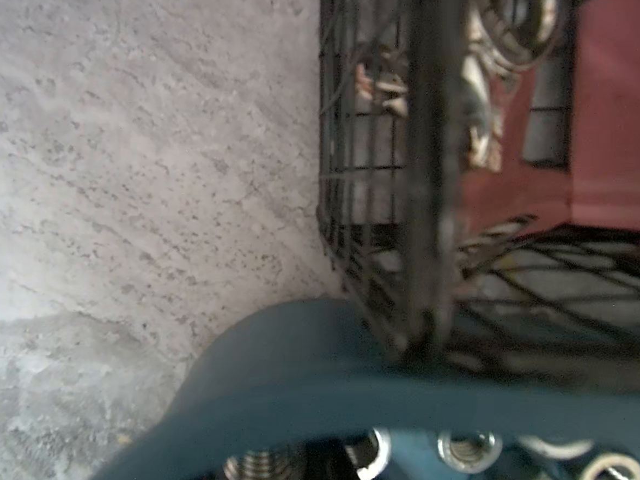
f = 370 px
So how far away from us is the spot at pixel (499, 56) in this picture?
a) 2.9 inches
b) 1.5 inches
-> a) 2.9 inches
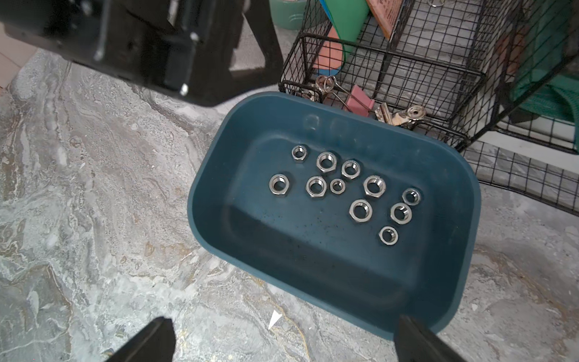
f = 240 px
So how far away from us is the spot at pixel (183, 319) in this picture?
a) 22.0 inches
b) 4.9 inches
c) 10.4 inches
-> c) 10.4 inches
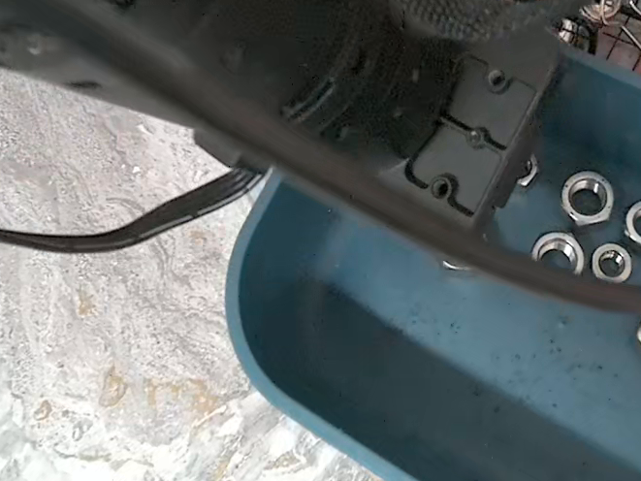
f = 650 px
So how far away from us is the spot at pixel (102, 445) in this picture?
a) 21.9 inches
b) 12.8 inches
-> b) 12.8 inches
